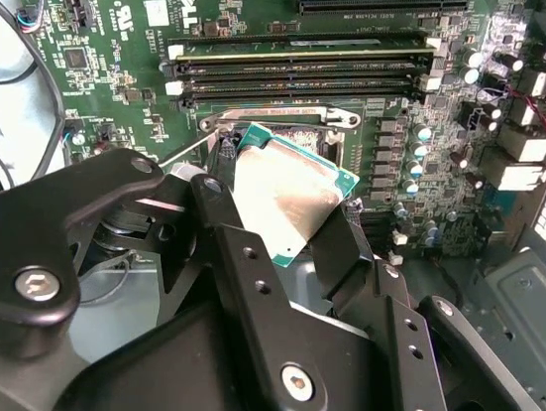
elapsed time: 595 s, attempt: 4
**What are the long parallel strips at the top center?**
Memory (RAM) slots

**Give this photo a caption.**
Robot gripper placing a CPU on a motherboard

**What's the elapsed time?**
595 s

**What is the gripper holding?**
It is holding a CPU with a metal top and green edges.

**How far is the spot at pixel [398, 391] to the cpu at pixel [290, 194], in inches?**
Estimated: 3.2 inches.

